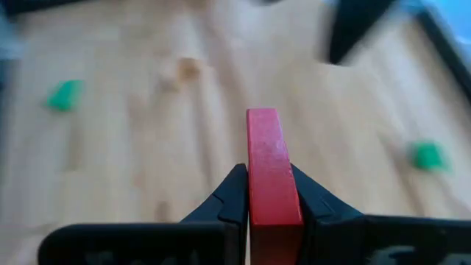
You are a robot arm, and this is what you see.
### Is the green block at 62,100's width under 2 cm?
[A] No [B] Yes
A

### In terms of depth, which comes first from the camera: the red bar or the green block at 62,100?
[A] the green block [B] the red bar
B

### What is the longest measurement of the green block at 62,100?
[A] 12 cm [B] 23 cm [C] 3 cm [D] 6 cm
D

